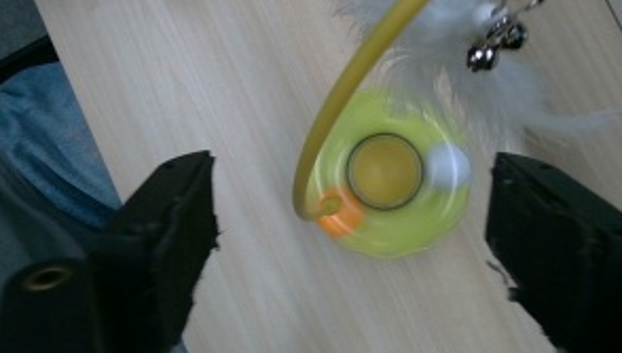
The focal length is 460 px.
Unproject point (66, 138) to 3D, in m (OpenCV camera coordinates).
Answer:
(-0.176, -0.028, 0.329)

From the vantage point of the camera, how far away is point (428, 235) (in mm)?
226

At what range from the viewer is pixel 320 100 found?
282 millimetres

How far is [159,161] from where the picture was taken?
297mm

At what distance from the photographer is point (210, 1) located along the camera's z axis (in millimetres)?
290

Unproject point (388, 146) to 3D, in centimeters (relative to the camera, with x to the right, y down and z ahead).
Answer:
(3.7, -1.4, 22.1)

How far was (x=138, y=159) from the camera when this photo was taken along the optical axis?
0.981 ft

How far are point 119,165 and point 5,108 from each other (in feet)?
0.38

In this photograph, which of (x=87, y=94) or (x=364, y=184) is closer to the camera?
(x=364, y=184)

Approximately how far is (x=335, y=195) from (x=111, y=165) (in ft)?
0.53

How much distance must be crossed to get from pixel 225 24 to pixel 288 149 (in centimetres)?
9.0

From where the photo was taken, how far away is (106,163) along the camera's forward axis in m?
0.30

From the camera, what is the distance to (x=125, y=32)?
298 millimetres

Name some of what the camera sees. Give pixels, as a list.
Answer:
- little bell (513, 34)

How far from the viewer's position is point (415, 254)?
0.28 meters

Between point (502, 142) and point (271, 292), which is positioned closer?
point (502, 142)

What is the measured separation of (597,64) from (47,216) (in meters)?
0.37

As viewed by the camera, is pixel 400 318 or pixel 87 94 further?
pixel 87 94
